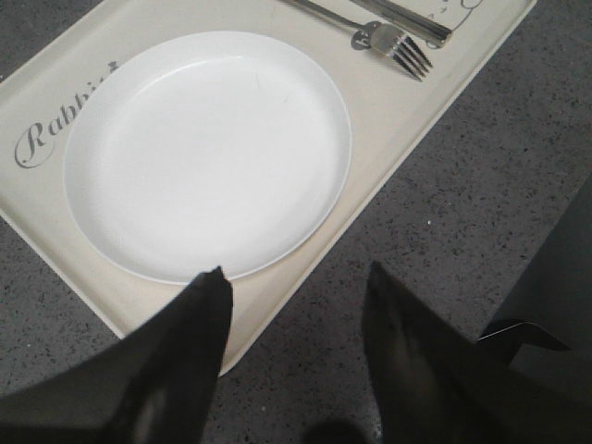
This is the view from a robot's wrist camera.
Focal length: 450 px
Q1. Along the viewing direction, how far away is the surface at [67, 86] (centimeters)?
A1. approx. 34.3 centimeters

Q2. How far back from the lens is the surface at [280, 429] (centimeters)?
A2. approx. 23.6 centimeters

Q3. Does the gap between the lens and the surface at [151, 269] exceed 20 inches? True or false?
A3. false

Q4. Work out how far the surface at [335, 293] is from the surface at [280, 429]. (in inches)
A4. approx. 3.0 inches

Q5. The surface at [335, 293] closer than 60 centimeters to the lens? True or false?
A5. true

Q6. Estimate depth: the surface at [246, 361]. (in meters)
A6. approx. 0.252 meters

